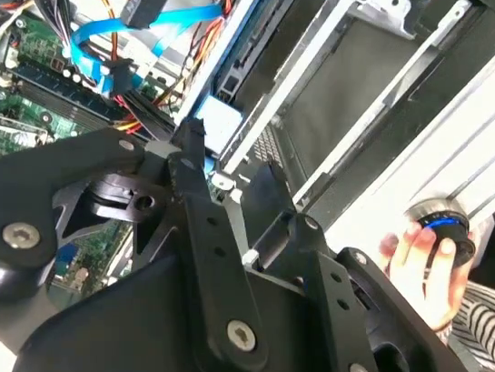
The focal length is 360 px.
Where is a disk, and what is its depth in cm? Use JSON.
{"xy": [220, 120], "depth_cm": 19.1}
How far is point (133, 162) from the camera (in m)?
0.103
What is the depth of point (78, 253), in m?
0.433
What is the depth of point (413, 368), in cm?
8.4
